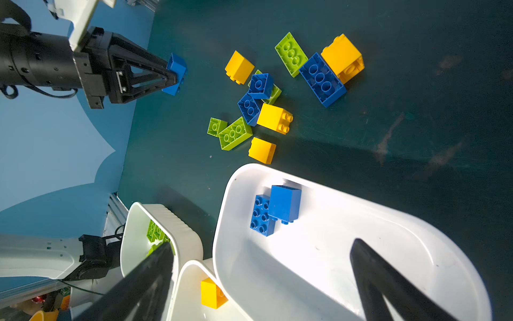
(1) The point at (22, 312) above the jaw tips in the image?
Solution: No.
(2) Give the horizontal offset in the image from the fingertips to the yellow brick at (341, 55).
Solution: Roughly 103 mm to the right for the yellow brick at (341, 55).
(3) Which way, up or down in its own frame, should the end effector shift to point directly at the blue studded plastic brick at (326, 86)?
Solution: For pointing at the blue studded plastic brick at (326, 86), the required vertical shift in the gripper frame is up.
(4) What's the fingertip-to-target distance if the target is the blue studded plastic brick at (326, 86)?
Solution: Estimated at 214 mm.
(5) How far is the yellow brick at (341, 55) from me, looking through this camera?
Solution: Somewhere near 217 mm.
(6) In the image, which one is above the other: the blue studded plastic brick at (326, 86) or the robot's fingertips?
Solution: The blue studded plastic brick at (326, 86) appears above the robot's fingertips in the image.
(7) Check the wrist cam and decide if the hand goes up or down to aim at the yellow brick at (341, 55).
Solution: Move up in the image.
